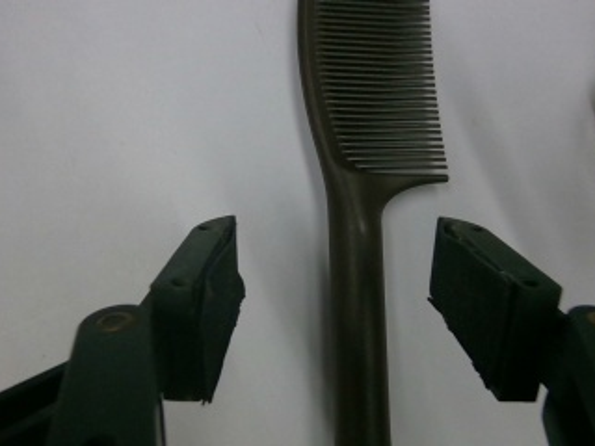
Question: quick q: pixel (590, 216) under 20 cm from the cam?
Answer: yes

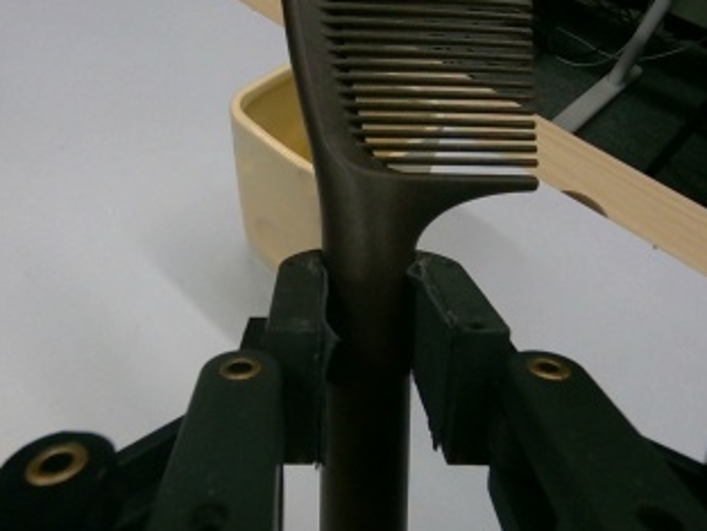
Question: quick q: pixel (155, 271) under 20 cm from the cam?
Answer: no

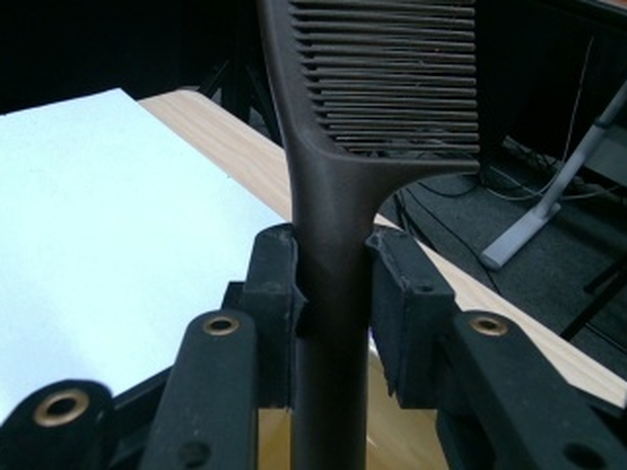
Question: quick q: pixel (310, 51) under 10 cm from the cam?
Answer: yes

